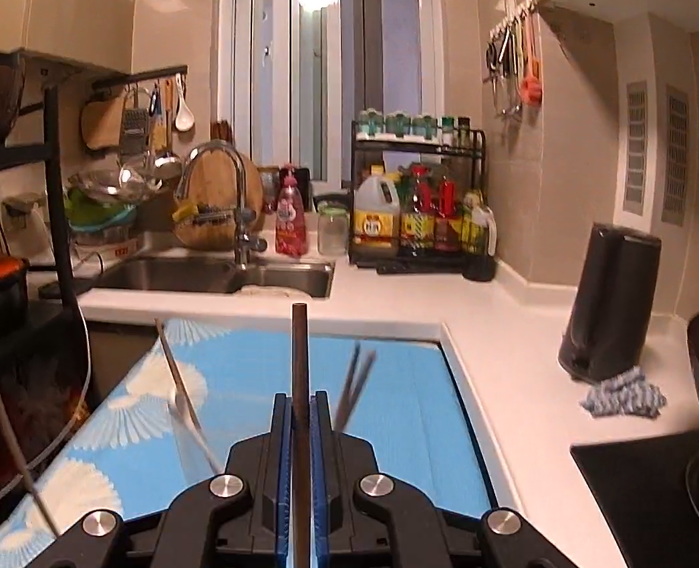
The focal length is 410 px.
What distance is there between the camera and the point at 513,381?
0.59 metres

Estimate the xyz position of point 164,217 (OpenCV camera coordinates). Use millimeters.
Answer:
(-632, -239, 1304)

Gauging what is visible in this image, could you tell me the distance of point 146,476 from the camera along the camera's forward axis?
16.24 inches

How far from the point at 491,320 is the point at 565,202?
326 mm

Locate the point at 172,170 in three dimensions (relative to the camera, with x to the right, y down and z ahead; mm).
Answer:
(-567, -376, 1212)

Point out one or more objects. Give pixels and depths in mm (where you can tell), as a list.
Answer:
- black container (611, 304): 527 mm
- crumpled blue cloth (624, 395): 494 mm
- pale stick (181, 385)

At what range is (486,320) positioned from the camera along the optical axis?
2.698ft

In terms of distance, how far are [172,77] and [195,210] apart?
529mm

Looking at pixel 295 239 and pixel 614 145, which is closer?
pixel 614 145

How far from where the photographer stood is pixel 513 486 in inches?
14.64

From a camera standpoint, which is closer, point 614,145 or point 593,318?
point 593,318

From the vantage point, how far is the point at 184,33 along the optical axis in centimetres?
114.1

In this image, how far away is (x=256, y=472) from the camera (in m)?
0.08

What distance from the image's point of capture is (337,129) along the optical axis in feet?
4.37

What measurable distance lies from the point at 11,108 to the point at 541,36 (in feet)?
3.61

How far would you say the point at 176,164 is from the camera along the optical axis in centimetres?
121.0

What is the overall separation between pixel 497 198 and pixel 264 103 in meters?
0.85
